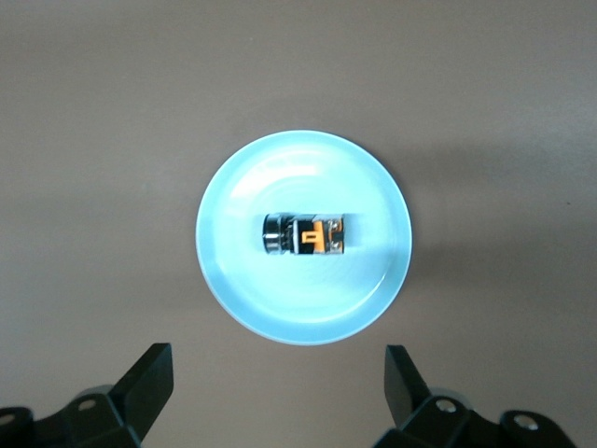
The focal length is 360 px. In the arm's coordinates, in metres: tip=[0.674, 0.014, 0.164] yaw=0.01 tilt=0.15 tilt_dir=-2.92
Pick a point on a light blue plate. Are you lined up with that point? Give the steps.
Light blue plate: at (295, 299)
Spot straight below the gripper: (316, 276)
Gap right in the picture ≈ -0.019 m
Gap up in the picture ≈ -0.022 m
Picture right, in the arm's axes = (cos(yaw), sin(yaw)) = (cos(0.01), sin(0.01)) = (1.000, 0.010)
Picture up, in the arm's axes = (-sin(yaw), cos(yaw)) = (-0.010, 1.000)
Move = gap right × picture right + gap up × picture up = -0.019 × (1.000, 0.010) + (-0.022) × (-0.010, 1.000) = (-0.019, -0.022) m
Target = tip + move = (0.674, 0.014) + (-0.019, -0.022) = (0.655, -0.008) m
Distance to move = √((-0.019)² + (-0.022)²) = 0.029 m
Lined up (within 0.02 m)? 0.029 ≥ 0.02, so no
